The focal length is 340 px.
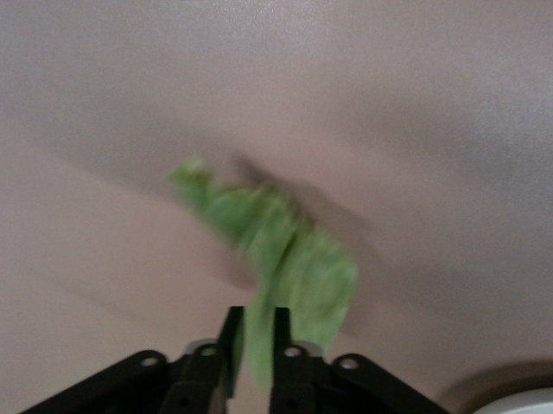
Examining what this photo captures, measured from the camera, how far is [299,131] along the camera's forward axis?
215mm

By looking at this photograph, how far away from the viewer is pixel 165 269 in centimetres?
28.8

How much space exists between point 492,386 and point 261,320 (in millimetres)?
212

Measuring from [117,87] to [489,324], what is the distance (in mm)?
316

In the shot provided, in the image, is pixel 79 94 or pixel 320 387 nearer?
pixel 320 387

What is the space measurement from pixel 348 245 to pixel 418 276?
5.5 centimetres

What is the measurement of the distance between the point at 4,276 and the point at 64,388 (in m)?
0.162

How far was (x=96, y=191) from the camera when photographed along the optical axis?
26.8 cm

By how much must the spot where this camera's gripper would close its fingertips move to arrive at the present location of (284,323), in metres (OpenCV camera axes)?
(0.013, -0.013, -0.020)

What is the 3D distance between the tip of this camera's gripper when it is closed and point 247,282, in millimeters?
112

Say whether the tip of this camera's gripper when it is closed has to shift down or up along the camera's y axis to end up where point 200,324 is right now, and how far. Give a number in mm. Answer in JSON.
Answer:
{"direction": "down", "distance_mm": 43}

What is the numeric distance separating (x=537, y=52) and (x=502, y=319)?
0.178 meters

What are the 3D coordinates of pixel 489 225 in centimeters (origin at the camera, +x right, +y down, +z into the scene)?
(13.6, 1.0, 21.5)

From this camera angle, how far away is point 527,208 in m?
0.206

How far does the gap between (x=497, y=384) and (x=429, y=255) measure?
0.132 metres

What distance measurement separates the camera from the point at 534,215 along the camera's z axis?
20.7 cm

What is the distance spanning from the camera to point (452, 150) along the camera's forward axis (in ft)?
0.659

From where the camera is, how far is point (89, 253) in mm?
298

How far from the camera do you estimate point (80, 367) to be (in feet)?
1.234

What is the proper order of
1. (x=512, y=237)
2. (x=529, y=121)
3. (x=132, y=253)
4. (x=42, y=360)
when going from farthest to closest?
(x=42, y=360)
(x=132, y=253)
(x=512, y=237)
(x=529, y=121)

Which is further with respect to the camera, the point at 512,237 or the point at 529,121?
the point at 512,237

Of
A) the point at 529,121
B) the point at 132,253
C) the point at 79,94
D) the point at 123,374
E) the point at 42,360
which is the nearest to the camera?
the point at 123,374

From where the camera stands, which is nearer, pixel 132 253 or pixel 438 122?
pixel 438 122

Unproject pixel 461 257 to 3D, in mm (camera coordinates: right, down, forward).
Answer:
(125, 32, 228)

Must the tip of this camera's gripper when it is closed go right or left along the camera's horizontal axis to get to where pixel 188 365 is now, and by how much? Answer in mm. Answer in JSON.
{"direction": "left", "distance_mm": 20}

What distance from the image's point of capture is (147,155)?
245 mm

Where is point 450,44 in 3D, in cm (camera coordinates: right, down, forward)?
(9.2, -9.0, 17.9)
